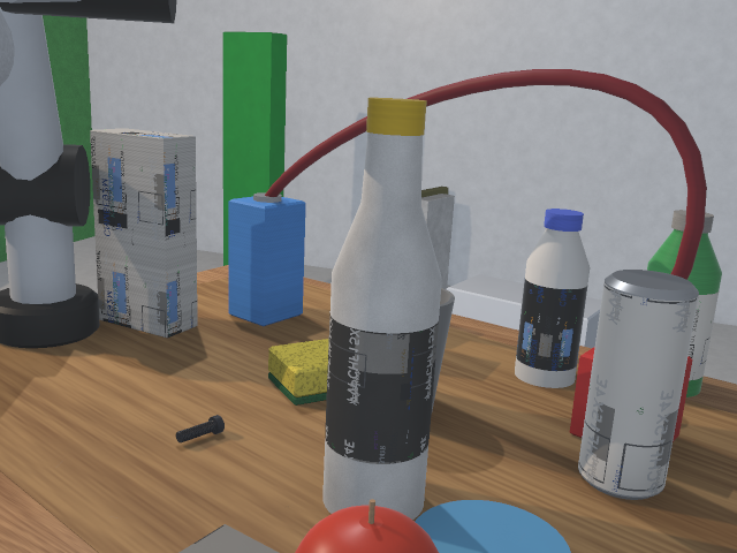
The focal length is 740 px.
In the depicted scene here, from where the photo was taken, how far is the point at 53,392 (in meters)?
0.556

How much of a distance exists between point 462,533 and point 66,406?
0.998 feet

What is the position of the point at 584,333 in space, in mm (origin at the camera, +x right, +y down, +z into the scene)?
(484, 128, 1659)

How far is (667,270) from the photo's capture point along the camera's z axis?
589 millimetres

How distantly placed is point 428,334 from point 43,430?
283 millimetres

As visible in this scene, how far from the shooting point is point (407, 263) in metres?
0.377

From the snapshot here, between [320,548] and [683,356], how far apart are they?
0.249m

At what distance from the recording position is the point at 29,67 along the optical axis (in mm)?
555

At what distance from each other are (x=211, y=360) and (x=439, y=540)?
11.86 inches

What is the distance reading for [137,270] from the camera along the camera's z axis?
0.676 meters

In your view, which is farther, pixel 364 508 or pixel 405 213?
pixel 405 213

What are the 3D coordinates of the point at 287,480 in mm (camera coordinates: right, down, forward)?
(-50, 125, 453)

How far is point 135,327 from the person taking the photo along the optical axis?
27.29 inches

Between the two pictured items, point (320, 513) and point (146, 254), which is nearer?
point (320, 513)

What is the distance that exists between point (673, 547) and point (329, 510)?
0.191 meters

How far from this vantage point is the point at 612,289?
1.420ft

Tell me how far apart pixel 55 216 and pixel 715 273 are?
1.781 ft

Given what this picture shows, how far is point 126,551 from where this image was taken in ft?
1.248

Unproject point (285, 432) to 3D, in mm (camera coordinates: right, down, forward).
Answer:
(-58, 108, 513)

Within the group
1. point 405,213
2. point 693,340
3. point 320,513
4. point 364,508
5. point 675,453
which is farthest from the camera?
point 693,340

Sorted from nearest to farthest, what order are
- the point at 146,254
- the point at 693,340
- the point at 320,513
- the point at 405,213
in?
the point at 405,213 → the point at 320,513 → the point at 693,340 → the point at 146,254

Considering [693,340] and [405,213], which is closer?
[405,213]

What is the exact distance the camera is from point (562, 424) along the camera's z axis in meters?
0.548
